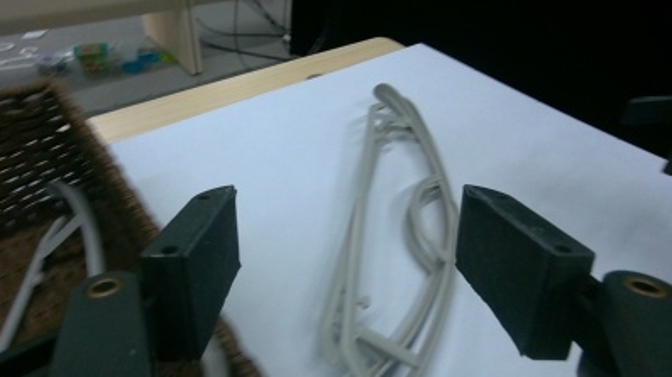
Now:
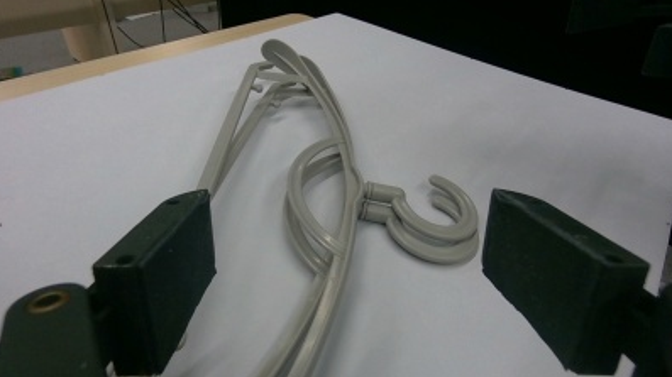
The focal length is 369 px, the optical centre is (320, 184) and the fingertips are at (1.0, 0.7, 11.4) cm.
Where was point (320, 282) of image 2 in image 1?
[434, 278]
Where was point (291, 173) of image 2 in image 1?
[413, 198]
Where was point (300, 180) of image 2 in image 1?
[417, 205]
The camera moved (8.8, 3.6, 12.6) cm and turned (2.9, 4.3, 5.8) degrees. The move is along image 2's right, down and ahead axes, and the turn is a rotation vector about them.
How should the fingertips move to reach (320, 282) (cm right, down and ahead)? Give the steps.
Same point in image 1: (434, 278)
Lens distortion: small
Corrected for the turn = (434, 278) rotated by (-2.9, -4.3, -5.8) degrees = (415, 285)
Shift in x = 415 − 320 = 95 px
Pixels from centre = 415 − 320 = 95 px
Depth = (focal length × move right − pixels from centre × move ahead) ÷ shift = (369 × 8.8 − 95 × 12.6) ÷ 95 = (3247.2 − 1197) ÷ 95 = 2050.2 ÷ 95 = 21.6 cm
Right of the camera = (x − centre x) × depth ÷ focal length = (320 − 320) × 21.6 ÷ 369 = 0.0 cm
Down from the camera = (y − centre y) × depth ÷ focal length = (282 − 184) × 21.6 ÷ 369 = 5.7 cm
From the fingertips = (right, down, depth) − fingertips = (0.0, 5.7, 21.6) − (1.0, 0.7, 11.4) = (-1.0, 5.0, 10.2) cm
Would closing now pinch that exact spot? no
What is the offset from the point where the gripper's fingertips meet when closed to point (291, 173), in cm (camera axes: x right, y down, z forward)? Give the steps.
Same point in image 1: (413, 198)
Lens distortion: small
Corrected for the turn = (413, 198) rotated by (-2.9, -4.3, -5.8) degrees = (386, 208)
Shift in x = 386 − 291 = 95 px
Pixels from centre = 386 − 320 = 66 px
Depth = (focal length × move right − pixels from centre × move ahead) ÷ shift = (369 × 8.8 − 66 × 12.6) ÷ 95 = (3247.2 − 831.6) ÷ 95 = 2415.6 ÷ 95 = 25.4 cm
Right of the camera = (x − centre x) × depth ÷ focal length = (291 − 320) × 25.4 ÷ 369 = -2.0 cm
Down from the camera = (y − centre y) × depth ÷ focal length = (173 − 184) × 25.4 ÷ 369 = -0.8 cm
From the fingertips = (right, down, depth) − fingertips = (-2.0, -0.8, 25.4) − (1.0, 0.7, 11.4) = (-3.0, -1.5, 14.0) cm
Would closing now pinch that exact spot? no
